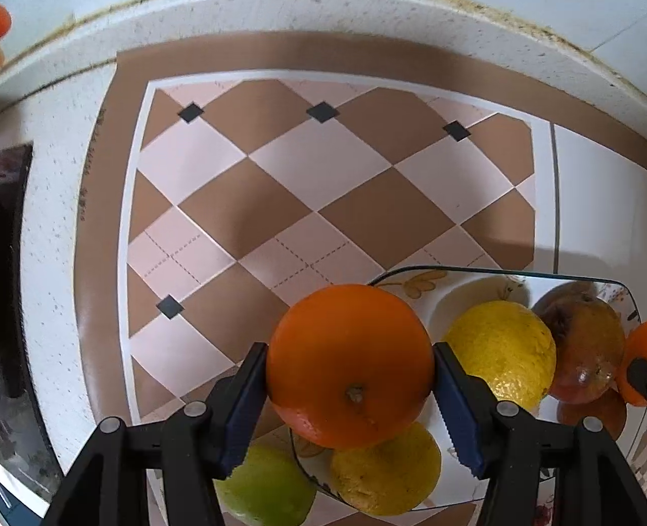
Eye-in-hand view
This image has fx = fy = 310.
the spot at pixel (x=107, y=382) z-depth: 17.1 centimetres
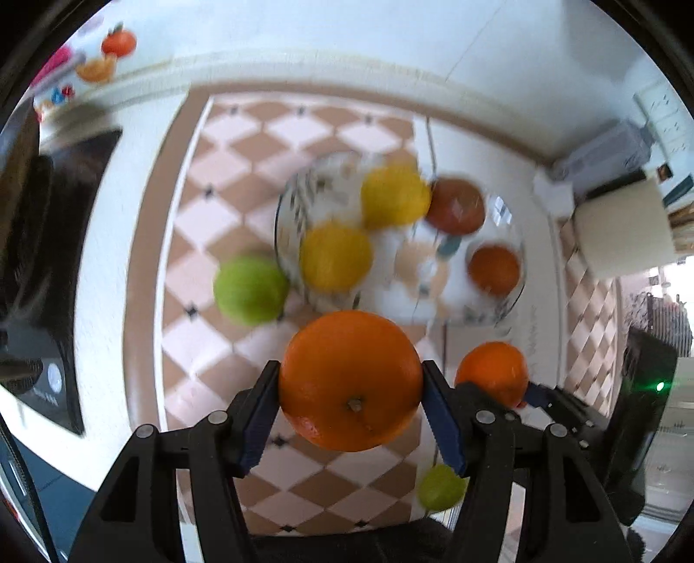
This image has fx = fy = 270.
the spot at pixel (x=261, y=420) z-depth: 8.0 centimetres
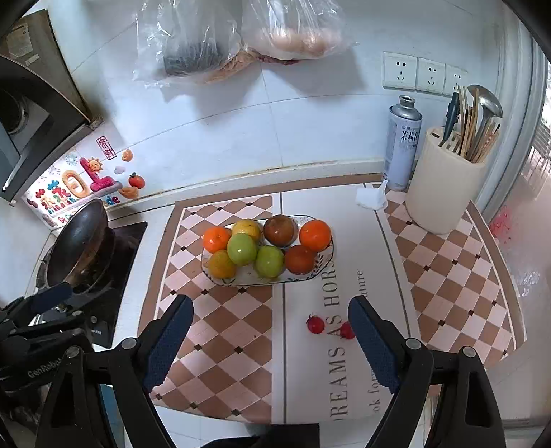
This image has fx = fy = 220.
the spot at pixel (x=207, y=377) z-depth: 31.5 centimetres
